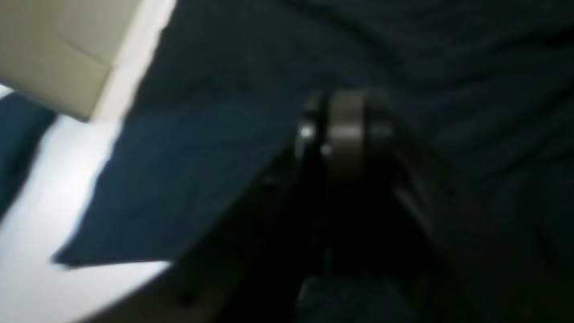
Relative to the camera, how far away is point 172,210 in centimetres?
44.4

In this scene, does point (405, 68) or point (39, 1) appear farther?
point (39, 1)

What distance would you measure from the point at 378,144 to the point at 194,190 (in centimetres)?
35.7

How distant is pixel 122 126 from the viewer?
587 mm

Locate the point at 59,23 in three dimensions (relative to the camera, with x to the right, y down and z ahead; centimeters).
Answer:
(-32.3, -20.1, 68.8)

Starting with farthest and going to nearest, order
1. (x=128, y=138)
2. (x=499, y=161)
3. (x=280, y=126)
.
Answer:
(x=128, y=138) → (x=280, y=126) → (x=499, y=161)

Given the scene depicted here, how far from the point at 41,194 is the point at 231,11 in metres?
0.373

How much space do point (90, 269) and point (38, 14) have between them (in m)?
0.392

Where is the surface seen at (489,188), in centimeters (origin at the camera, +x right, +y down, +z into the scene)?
(11.8, 1.6, 24.1)

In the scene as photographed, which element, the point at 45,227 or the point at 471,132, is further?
the point at 45,227

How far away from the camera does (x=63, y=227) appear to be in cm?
57.6

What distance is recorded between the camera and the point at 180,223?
426 millimetres

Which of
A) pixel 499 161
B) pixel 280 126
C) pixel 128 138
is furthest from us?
pixel 128 138

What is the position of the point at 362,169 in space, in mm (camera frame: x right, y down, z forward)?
(16, 2, 93)

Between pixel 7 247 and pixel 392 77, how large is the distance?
590 millimetres

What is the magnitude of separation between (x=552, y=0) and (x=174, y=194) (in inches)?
14.34

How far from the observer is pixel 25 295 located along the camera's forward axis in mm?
572

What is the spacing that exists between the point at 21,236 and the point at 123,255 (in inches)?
10.35

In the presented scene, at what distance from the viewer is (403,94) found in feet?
1.018

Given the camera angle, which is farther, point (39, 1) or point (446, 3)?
point (39, 1)

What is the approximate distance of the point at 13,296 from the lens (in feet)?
1.932

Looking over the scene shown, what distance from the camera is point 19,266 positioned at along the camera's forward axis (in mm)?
613

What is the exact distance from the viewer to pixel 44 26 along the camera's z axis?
2.223 ft
